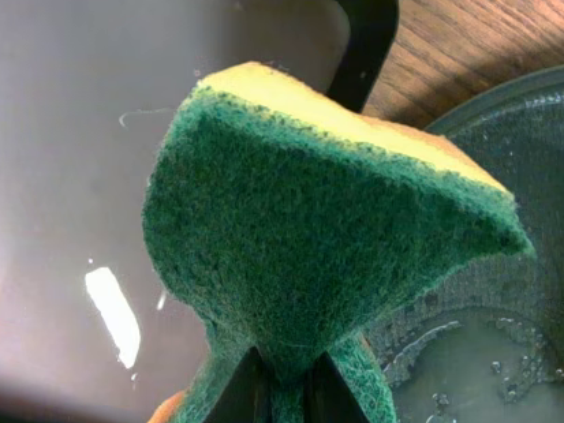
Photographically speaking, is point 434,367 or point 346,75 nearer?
point 346,75

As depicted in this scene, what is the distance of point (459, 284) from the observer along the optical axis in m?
0.253

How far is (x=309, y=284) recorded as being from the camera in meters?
0.077

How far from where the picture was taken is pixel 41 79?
7.78 inches

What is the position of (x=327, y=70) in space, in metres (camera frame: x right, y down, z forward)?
(0.022, -0.069, 0.216)

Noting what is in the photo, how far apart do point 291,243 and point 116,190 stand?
6.34 inches

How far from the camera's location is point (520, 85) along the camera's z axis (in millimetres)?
220

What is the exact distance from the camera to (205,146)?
0.071 m

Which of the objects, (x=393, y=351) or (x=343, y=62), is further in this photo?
(x=393, y=351)

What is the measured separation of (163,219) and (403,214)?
0.041 meters

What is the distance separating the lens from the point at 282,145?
0.069 meters

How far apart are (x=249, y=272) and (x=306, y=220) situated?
1.4 cm

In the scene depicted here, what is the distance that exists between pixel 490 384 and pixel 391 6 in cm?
22.8

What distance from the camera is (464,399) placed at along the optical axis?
0.889 feet

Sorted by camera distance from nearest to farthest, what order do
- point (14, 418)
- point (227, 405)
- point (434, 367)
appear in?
point (227, 405), point (14, 418), point (434, 367)

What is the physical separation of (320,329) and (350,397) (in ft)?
0.044

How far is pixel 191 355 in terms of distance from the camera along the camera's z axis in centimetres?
23.6

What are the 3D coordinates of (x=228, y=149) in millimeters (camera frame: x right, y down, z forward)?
(-8, -10, 70)

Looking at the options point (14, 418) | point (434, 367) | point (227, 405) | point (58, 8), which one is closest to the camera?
point (227, 405)

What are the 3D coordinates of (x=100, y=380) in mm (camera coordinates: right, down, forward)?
(-95, 89, 231)

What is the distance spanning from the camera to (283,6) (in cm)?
20.7

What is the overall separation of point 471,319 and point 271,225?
0.226m
